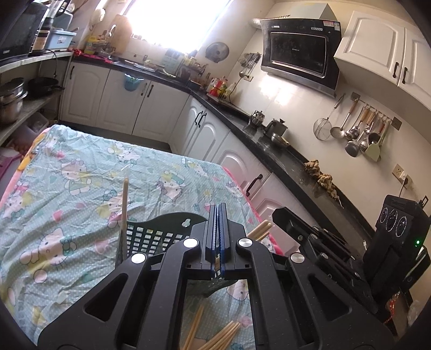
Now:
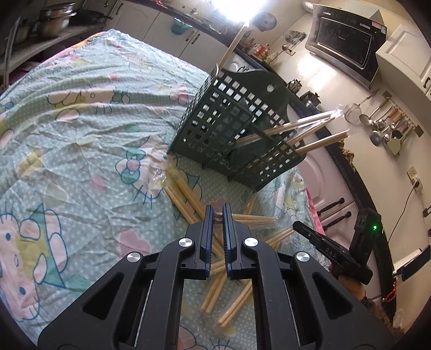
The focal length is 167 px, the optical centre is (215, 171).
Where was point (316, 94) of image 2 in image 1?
[280, 120]
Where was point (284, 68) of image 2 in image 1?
[245, 97]
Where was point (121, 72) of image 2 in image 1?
[63, 205]
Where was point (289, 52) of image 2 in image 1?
[247, 78]
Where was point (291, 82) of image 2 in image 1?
[253, 115]
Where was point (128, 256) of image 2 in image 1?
on the gripper
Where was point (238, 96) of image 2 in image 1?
[157, 237]
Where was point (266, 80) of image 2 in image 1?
[177, 219]
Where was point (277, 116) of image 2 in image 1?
hidden
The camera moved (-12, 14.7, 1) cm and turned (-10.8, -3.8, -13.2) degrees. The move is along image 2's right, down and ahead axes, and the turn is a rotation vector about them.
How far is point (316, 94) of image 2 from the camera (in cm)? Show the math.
In image 1: (280, 120)
Lens distortion: too large to triangulate
Depth ≈ 103.1 cm
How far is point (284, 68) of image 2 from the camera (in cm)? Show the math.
In image 1: (245, 97)
Lens distortion: too large to triangulate
Depth ≈ 146.6 cm
